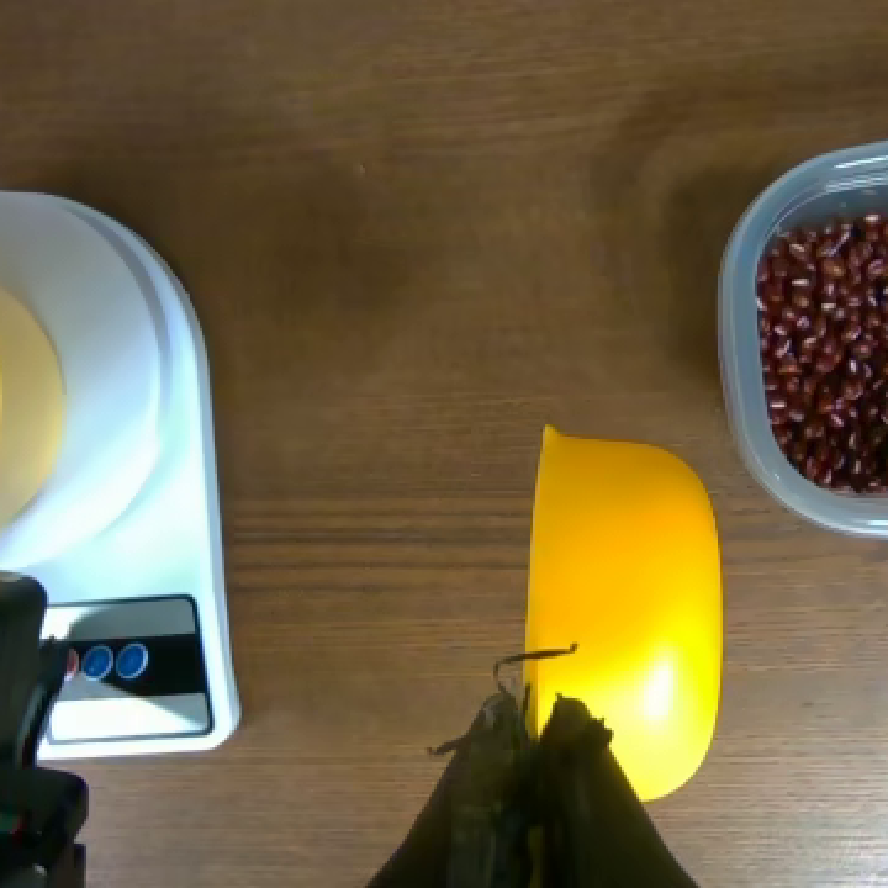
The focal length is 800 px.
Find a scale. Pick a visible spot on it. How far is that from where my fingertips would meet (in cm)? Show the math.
Where the fingertips would meet: pixel (541, 736), depth ≈ 9.5 cm
Scale: pixel (114, 538), depth ≈ 30.5 cm
Forward = object depth − fingertip depth = 30.5 − 9.5 = 21.0 cm
Right of the fingertips ≈ -16.4 cm
Down from the fingertips ≈ 0.2 cm
Distance = √(forward² + right² + down²) = √(21.0² + (-16.4)² + 0.2²) = 26.6 cm
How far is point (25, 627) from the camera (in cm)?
20.7
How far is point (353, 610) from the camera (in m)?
0.321
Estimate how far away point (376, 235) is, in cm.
32.7
